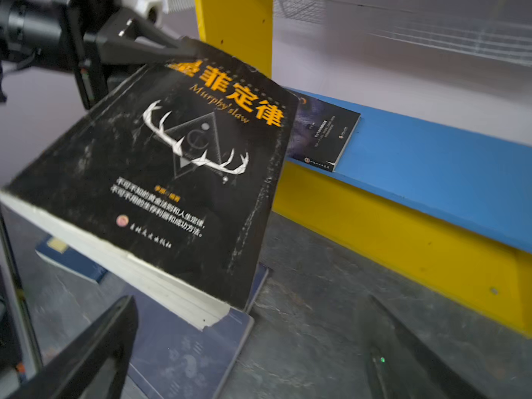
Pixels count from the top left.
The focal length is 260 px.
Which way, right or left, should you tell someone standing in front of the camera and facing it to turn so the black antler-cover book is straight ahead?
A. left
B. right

B.

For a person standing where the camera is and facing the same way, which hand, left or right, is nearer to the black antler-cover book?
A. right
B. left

B.

